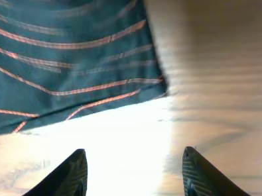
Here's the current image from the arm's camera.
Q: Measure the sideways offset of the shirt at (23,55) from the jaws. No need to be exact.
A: left 60 millimetres
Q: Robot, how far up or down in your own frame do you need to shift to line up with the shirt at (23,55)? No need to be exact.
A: up 38 millimetres
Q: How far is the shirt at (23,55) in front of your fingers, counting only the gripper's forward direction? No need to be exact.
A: 41 millimetres
